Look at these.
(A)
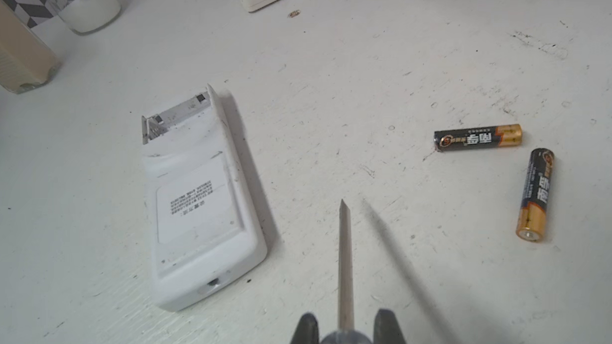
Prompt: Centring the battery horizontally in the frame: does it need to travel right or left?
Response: left

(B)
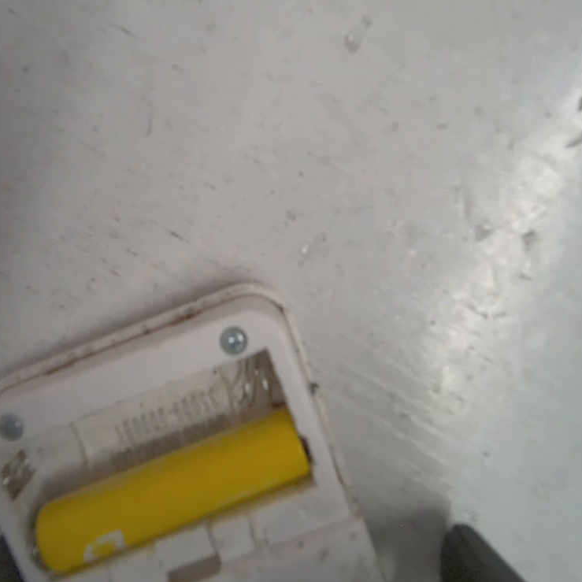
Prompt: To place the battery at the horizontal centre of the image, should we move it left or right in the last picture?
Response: right

